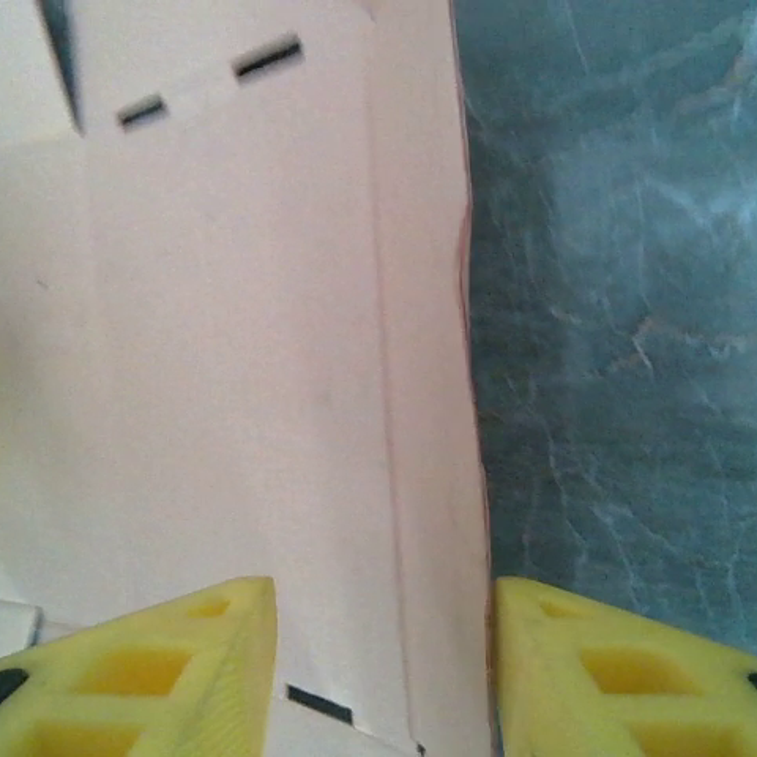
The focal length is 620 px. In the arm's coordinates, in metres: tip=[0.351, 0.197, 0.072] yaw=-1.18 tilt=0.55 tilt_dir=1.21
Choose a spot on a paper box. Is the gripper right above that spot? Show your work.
Paper box: at (199, 256)
Going straight down, the gripper lands at: (475, 512)
Error right in the image ≈ -0.074 m
Error up in the image ≈ 0.060 m
Image right, in the arm's axes = (cos(yaw), sin(yaw)) = (cos(-1.18), sin(-1.18)) = (0.381, -0.925)
Image up, in the arm's axes = (-sin(yaw), cos(yaw)) = (0.925, 0.381)
Move = error right × image right + error up × image up = -0.074 × (0.381, -0.925) + 0.060 × (0.925, 0.381) = (0.027, 0.091) m
Target = tip + move = (0.351, 0.197) + (0.027, 0.091) = (0.378, 0.288) m
Distance to move = √(0.027² + 0.091²) = 0.095 m
Lined up (within 0.02 m)? 0.095 ≥ 0.02, so no
